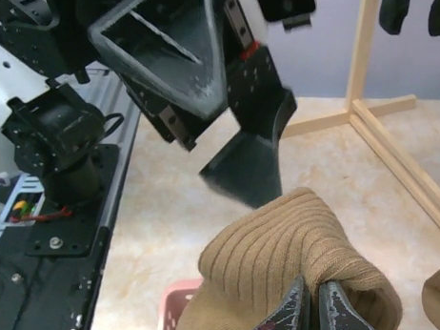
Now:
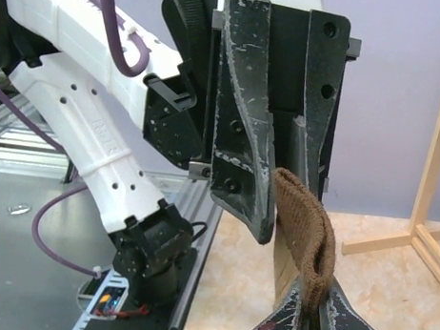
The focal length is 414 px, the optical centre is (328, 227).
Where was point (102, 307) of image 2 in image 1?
[17, 214]
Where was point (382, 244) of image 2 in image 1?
[318, 125]
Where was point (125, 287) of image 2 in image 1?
[41, 192]
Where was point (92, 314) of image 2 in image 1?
[7, 222]
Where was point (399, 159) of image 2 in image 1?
[330, 32]
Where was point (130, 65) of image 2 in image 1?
out of view
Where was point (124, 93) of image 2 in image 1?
out of view
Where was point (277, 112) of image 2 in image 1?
out of view
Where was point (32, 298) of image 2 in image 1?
out of view
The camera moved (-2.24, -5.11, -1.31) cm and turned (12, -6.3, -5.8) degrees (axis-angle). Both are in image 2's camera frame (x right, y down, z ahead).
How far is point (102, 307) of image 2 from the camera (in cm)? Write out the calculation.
Match in image 1: (17, 214)
Lens distortion: too large to triangulate
Depth by eye ~ 55.8 cm
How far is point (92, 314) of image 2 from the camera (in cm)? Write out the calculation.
Match in image 1: (7, 222)
Lens distortion: too large to triangulate
Depth by eye ~ 54.8 cm
